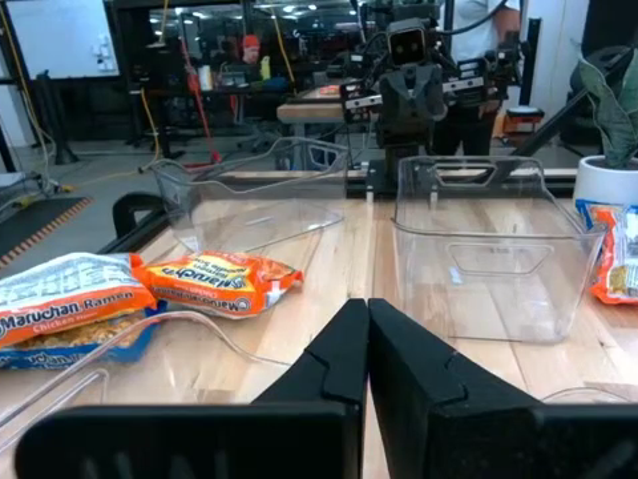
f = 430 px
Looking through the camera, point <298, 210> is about 61.7 cm away.
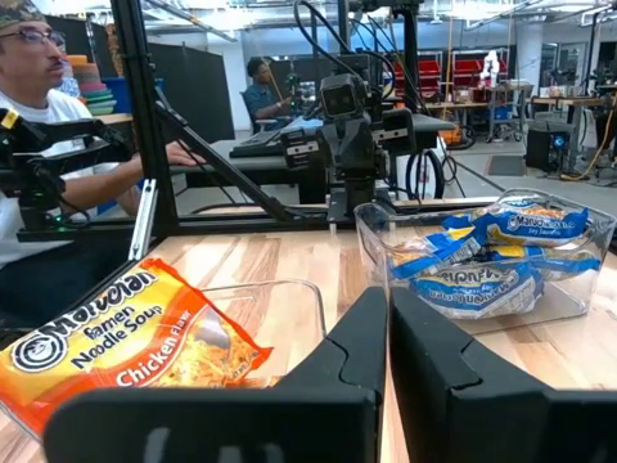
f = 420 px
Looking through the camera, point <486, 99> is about 495.4 cm away.
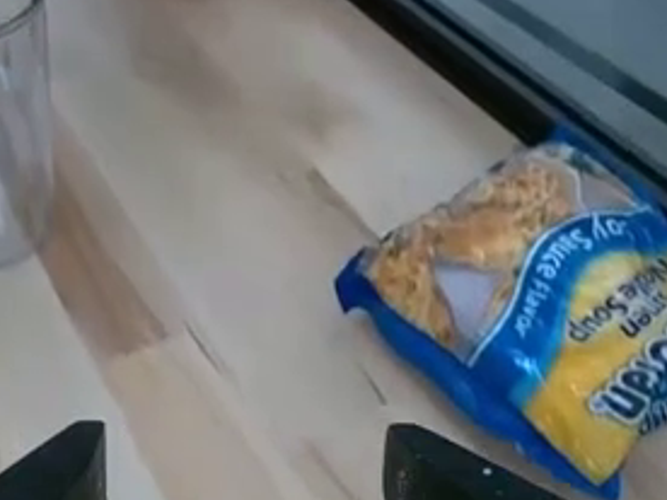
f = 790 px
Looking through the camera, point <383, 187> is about 38.0 cm away.
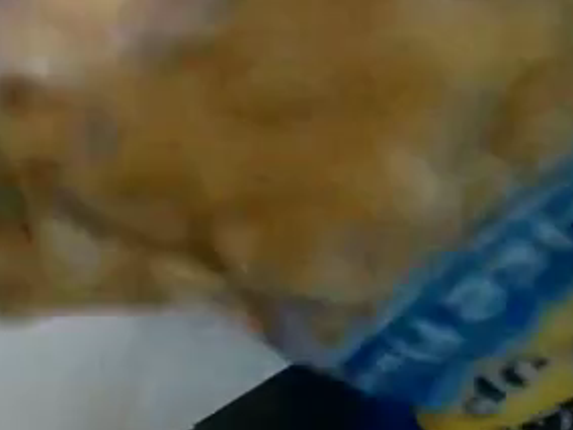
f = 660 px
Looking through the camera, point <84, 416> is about 11.5 cm away.
